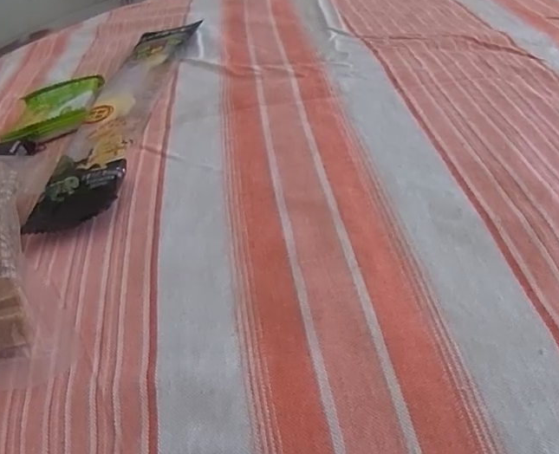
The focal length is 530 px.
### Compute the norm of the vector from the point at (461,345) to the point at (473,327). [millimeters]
7 mm

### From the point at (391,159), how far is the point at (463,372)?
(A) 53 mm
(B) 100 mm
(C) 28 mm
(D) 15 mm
(B)

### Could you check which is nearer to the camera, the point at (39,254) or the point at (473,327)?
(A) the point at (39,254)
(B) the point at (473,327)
(B)

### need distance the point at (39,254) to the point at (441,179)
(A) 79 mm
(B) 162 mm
(B)

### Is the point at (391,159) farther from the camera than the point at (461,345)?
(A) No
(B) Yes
(B)

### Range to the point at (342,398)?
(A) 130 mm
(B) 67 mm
(A)

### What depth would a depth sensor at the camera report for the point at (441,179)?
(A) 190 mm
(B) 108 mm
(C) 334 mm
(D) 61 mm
(A)

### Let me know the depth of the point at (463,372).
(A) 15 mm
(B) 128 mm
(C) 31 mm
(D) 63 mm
(B)

